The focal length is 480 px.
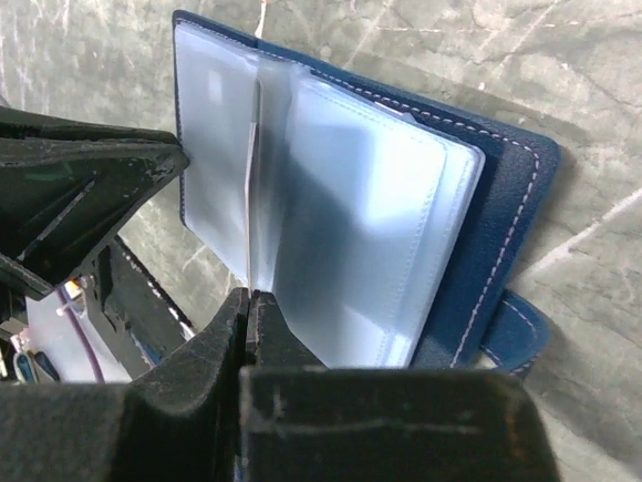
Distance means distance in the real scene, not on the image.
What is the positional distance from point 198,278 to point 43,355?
21.57 inches

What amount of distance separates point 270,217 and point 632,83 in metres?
0.117

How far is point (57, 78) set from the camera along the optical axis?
33.3 cm

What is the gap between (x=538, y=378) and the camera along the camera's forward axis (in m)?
0.133

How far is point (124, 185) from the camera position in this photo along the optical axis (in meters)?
0.196

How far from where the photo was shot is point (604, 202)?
0.361 ft

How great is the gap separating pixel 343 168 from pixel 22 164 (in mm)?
113

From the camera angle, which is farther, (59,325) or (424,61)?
(59,325)

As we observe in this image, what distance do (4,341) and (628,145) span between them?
1.351 m

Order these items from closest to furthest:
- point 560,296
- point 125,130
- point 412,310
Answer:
point 560,296 < point 412,310 < point 125,130

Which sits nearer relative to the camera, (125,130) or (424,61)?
(424,61)

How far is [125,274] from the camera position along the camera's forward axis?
334 millimetres

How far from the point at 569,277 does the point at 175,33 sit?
6.79 inches

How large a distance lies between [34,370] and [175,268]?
0.555 m

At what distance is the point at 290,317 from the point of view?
18.9 centimetres

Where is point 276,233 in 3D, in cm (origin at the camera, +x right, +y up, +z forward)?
(-1.7, 0.3, 18.3)

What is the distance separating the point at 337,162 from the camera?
15.1 centimetres

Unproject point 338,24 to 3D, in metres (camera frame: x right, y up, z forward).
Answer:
(0.005, 0.065, 0.146)

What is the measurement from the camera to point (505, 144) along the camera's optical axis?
11.8 centimetres

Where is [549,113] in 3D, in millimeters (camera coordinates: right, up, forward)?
(51, 29, 113)

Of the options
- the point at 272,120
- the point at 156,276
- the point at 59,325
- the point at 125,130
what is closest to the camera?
the point at 272,120

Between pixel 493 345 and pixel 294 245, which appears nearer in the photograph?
pixel 493 345

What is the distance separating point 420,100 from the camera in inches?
5.19
